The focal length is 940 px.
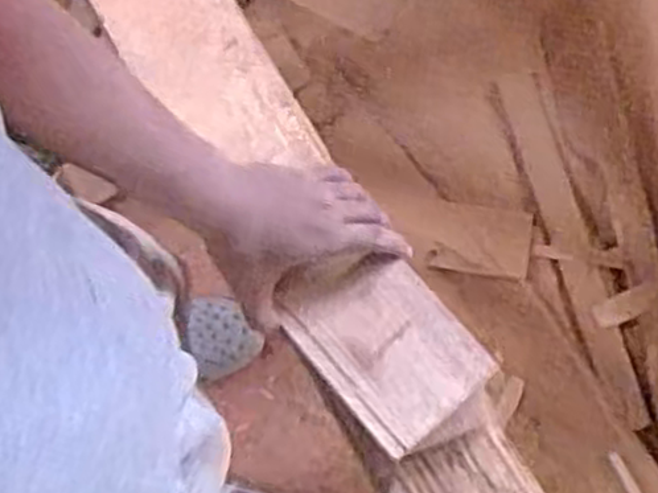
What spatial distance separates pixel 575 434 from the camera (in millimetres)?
1542

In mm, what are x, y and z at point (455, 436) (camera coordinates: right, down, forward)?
(107, 160, 803)

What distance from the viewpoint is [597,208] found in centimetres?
158.7

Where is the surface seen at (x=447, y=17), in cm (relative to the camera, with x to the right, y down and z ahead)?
(21.7, -42.0, 169.5)

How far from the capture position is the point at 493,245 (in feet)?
5.238

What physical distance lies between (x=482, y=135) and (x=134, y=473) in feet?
4.186

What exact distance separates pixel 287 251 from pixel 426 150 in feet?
3.207

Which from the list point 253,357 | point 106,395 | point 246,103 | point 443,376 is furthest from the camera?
point 253,357

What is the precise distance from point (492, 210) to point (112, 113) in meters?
1.079

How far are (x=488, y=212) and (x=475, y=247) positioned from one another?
0.071 metres

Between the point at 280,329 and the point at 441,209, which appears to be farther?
the point at 441,209

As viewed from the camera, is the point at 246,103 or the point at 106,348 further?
the point at 246,103

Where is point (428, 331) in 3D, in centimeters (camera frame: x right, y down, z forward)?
(8.0, 6.7, 75.7)

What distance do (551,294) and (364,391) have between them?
89.4 cm

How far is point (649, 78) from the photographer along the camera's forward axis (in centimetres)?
164.0

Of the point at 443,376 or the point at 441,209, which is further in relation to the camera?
the point at 441,209

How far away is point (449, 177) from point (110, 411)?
124.7 cm

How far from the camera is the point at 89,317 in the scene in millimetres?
441

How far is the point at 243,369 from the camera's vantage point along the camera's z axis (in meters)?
1.598

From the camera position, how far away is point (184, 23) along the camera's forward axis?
914 millimetres

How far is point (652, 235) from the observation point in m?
1.568

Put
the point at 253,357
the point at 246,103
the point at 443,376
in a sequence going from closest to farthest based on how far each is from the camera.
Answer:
the point at 443,376
the point at 246,103
the point at 253,357

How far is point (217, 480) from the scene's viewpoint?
0.758 meters
